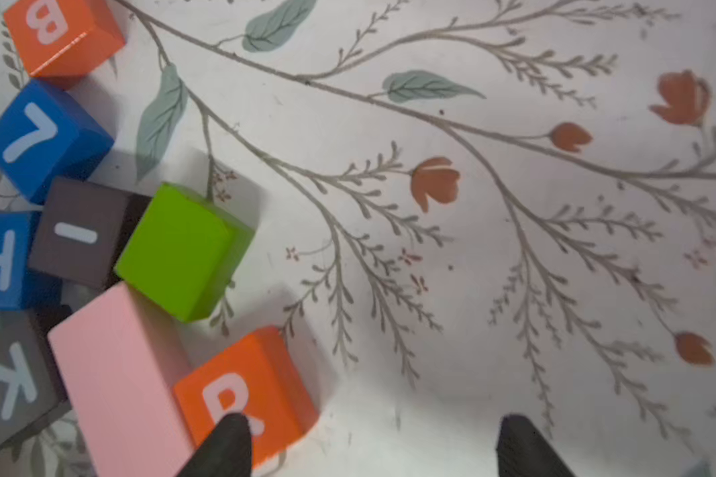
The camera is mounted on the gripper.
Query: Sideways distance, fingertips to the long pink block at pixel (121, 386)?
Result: Left 2.9 in
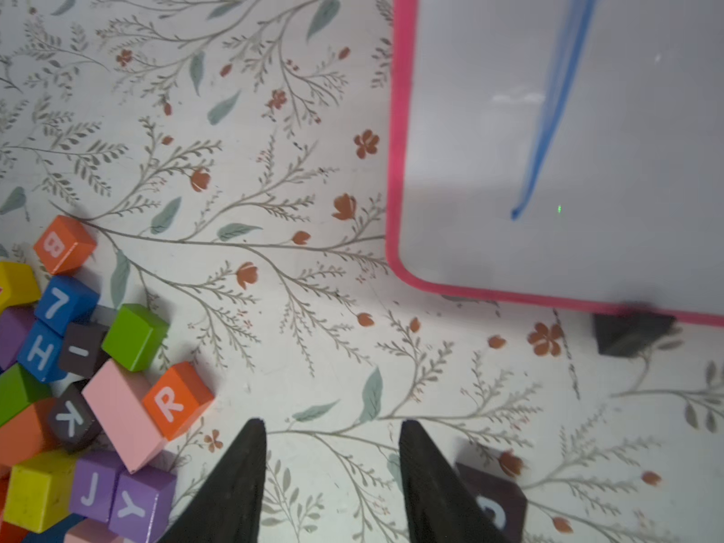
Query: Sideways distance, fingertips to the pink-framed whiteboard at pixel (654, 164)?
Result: Right 3.8 in
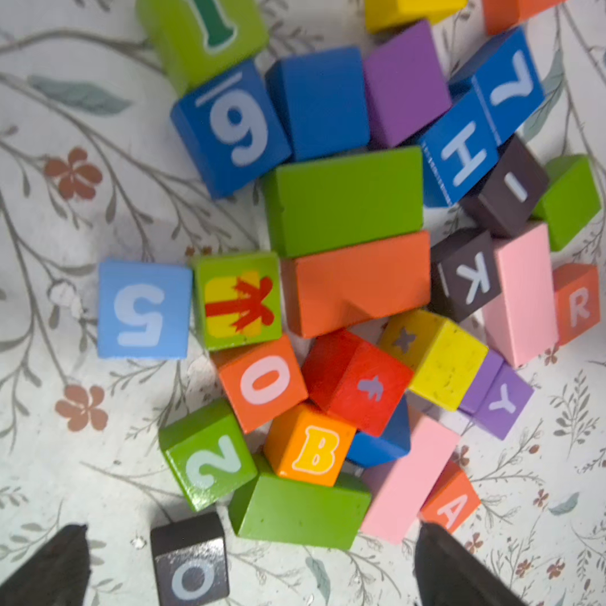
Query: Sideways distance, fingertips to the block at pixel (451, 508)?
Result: Right 3.9 in
